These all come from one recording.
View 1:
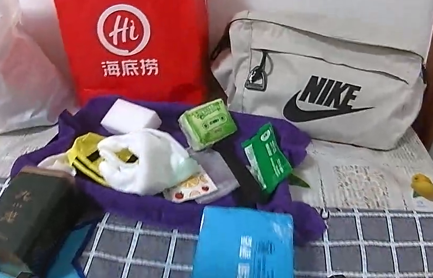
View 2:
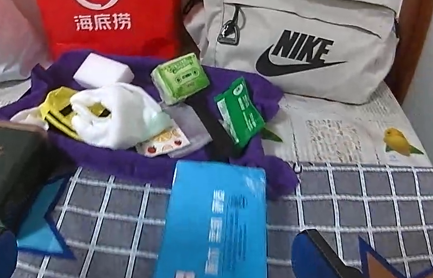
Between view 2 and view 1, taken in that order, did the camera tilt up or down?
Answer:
up
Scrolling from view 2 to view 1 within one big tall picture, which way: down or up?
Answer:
up
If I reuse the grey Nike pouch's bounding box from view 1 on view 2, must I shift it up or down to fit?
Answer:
up
